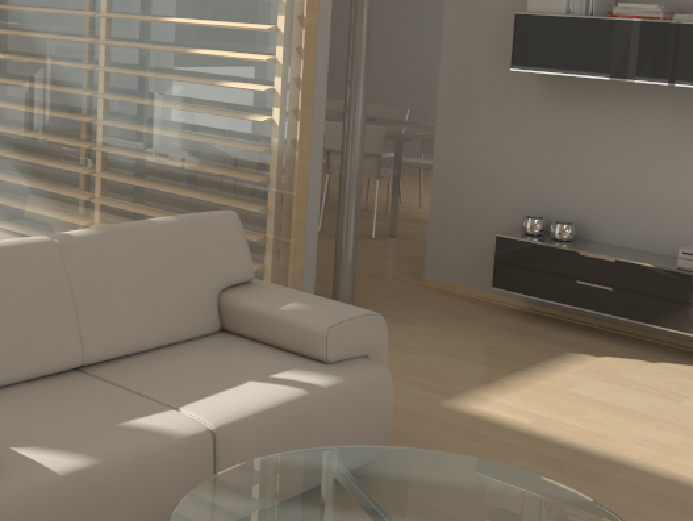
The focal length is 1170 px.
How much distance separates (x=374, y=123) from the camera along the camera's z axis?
900 centimetres

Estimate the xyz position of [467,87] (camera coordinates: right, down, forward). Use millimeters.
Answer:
(701, -1004, 6753)

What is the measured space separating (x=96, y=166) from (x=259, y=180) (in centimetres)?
104

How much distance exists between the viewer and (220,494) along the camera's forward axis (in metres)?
3.10

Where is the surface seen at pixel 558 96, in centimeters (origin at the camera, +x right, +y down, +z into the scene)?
(116, -90, 640)

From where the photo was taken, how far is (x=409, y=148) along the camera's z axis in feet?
38.4

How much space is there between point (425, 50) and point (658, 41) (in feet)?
19.3

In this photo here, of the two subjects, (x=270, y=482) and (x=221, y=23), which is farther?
(x=221, y=23)

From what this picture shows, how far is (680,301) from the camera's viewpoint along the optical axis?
582 cm

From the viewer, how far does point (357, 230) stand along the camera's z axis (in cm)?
633

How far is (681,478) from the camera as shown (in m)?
4.43

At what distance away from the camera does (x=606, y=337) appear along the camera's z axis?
6.25 metres

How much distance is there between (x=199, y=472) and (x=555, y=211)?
360 cm

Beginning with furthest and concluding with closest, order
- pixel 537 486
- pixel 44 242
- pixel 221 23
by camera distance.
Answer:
pixel 221 23 > pixel 44 242 > pixel 537 486

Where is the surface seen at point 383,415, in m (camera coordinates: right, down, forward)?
(0.13, 0.53, 4.12)

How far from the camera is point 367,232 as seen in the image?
8605 mm

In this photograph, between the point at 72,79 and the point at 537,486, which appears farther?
the point at 72,79

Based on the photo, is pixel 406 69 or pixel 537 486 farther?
pixel 406 69

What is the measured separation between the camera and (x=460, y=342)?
5958mm

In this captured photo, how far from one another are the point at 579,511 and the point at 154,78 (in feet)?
9.18

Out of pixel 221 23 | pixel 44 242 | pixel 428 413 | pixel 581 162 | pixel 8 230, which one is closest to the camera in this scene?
pixel 44 242

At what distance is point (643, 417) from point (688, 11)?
2.14 m

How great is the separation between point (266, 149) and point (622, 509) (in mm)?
2514
